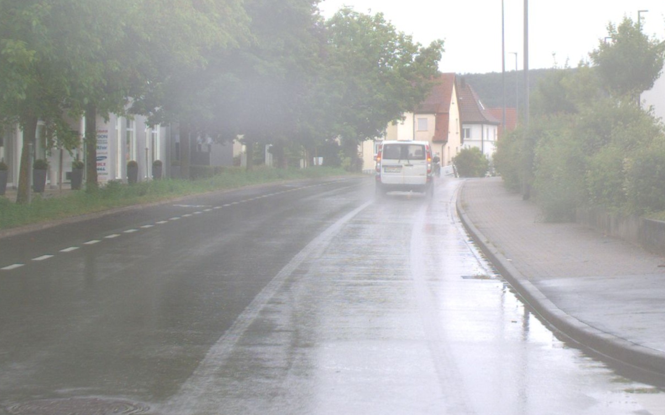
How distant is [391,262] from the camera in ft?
197

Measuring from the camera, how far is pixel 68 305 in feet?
140

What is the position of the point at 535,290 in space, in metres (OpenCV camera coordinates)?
(2.18, 0.88, 20.30)

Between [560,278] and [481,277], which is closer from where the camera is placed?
[560,278]

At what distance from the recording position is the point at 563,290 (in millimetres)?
19145

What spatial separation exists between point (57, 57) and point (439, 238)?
101ft

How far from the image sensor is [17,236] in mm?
30067

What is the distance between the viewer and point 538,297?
1937 centimetres

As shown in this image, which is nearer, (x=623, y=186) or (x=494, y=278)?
(x=494, y=278)

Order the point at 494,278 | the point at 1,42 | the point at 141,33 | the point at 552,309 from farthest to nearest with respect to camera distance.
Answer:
the point at 141,33 > the point at 1,42 > the point at 494,278 > the point at 552,309

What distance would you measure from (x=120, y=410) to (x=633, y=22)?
164 ft

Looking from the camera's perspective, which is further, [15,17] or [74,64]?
[74,64]

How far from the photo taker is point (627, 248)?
26167 millimetres

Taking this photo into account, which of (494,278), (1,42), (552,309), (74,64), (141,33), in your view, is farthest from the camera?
(141,33)

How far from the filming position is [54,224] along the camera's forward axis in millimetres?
33026

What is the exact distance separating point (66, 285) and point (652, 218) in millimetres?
19523

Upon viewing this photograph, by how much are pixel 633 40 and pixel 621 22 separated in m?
0.78

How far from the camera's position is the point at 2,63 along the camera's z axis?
111 feet

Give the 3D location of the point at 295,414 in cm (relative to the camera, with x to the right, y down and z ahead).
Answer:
(-22, 121, 1113)

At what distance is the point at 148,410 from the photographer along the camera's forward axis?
11.0 meters

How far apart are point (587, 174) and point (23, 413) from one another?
75.5 feet

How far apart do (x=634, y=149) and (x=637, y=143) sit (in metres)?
0.10

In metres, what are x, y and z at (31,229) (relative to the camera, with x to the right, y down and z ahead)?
(-4.92, 0.37, 30.97)
